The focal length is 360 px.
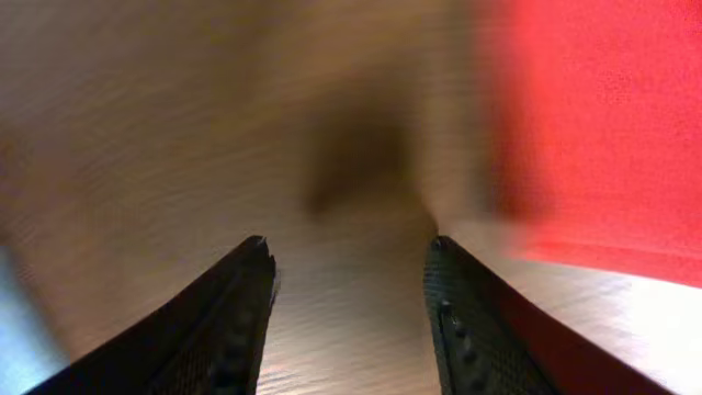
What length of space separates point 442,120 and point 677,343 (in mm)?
77

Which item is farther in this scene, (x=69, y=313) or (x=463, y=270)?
(x=69, y=313)

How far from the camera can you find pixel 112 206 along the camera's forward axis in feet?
0.421

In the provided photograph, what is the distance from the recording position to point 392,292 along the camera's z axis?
10.3cm

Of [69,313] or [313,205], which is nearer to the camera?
[313,205]

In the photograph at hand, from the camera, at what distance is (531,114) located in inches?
3.22

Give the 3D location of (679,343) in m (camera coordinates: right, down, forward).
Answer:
(0.079, 0.035, 0.084)

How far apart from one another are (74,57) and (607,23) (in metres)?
0.154

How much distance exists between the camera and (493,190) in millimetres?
88

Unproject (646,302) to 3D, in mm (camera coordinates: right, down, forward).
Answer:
(71, 25, 84)

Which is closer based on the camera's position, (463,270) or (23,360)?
(463,270)

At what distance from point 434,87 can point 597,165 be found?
41 millimetres

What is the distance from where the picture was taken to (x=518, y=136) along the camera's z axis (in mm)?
84

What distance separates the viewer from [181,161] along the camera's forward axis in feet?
0.379

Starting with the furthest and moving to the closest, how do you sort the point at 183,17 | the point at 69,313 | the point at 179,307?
the point at 69,313 > the point at 183,17 > the point at 179,307

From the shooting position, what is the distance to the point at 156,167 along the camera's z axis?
11.9cm

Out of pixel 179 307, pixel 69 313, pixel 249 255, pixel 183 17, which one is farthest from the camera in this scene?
pixel 69 313

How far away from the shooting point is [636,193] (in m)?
0.079

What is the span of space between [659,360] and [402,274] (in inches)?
2.55

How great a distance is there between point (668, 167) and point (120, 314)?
0.588 feet

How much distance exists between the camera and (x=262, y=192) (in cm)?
10.9

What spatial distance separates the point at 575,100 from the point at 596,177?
0.018 m

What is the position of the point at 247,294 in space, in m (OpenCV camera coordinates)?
(-0.023, 0.023, 0.081)
